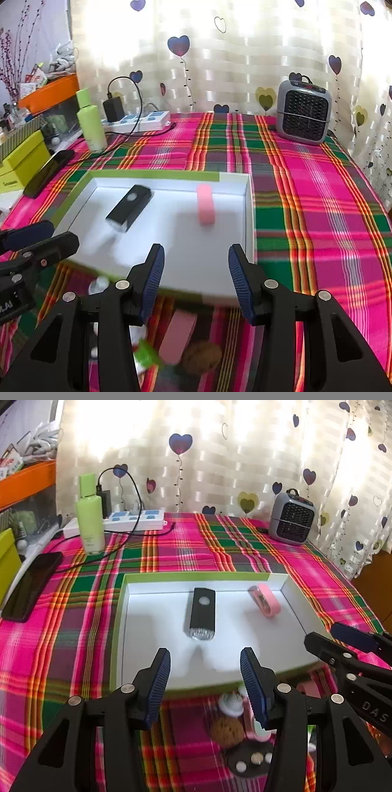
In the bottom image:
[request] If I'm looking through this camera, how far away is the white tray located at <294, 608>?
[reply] About 251 mm.
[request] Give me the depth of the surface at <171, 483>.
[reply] 455 mm.
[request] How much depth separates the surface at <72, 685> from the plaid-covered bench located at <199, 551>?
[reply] It's 197 mm farther away.
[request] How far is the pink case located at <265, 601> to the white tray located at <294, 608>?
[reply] Best guess: 53 mm.
